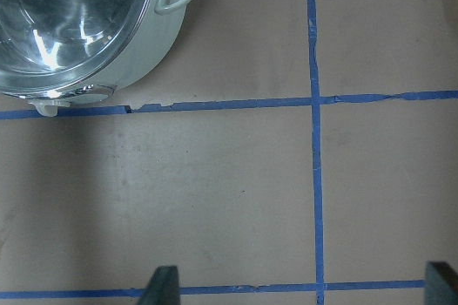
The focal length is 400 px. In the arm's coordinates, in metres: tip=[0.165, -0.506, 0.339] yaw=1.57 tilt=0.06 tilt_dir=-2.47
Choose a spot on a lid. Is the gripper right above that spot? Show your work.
Lid: pixel (70, 7)
Spot straight below the gripper: (289, 160)
Error right in the image ≈ -0.225 m
Error up in the image ≈ 0.175 m
Image right, in the arm's axes = (cos(yaw), sin(yaw)) = (cos(1.57), sin(1.57)) = (0.001, 1.000)
Image up, in the arm's axes = (-sin(yaw), cos(yaw)) = (-1.000, 0.001)
Move = error right * image right + error up * image up = -0.225 * (0.001, 1.000) + 0.175 * (-1.000, 0.001) = (-0.175, -0.225) m
New position = tip + move = (0.165, -0.506) + (-0.175, -0.225) = (-0.010, -0.731) m
Length of the move = sqrt((-0.175)^2 + (-0.225)^2) = 0.285 m
Lined up (within 0.02 m)? 0.285 >= 0.02, so no
